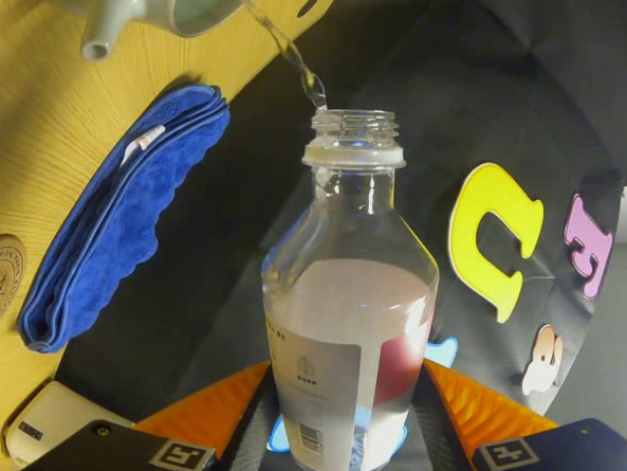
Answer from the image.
Tell me the distance between pixel (335, 417) and pixel (592, 363). In m, please. I'd say 2.174 meters.
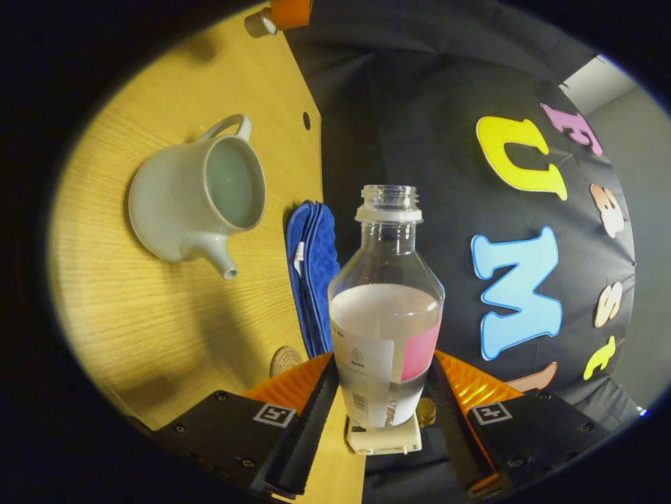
Tell me the distance between pixel (335, 292) and pixel (253, 331). In m, please. I'd say 0.148 meters.
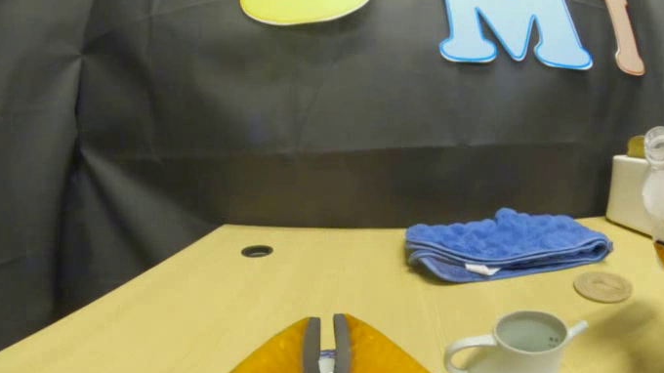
Tell me the distance between pixel (556, 198) and pixel (179, 299). In m, please. I'd say 0.766 meters.
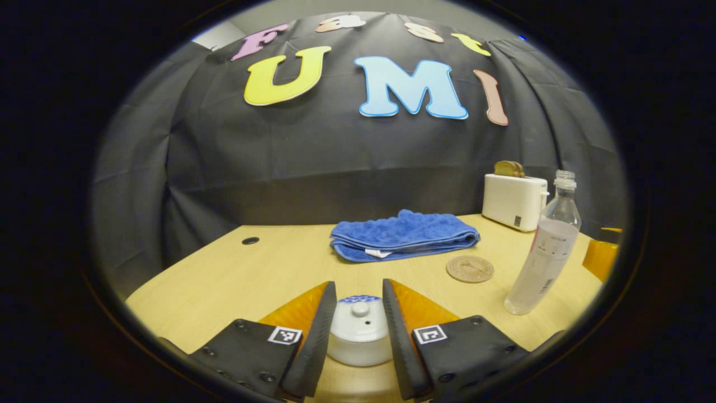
Tell me the distance between pixel (249, 120) and pixel (390, 211). In m, please. I'd say 0.631 meters.
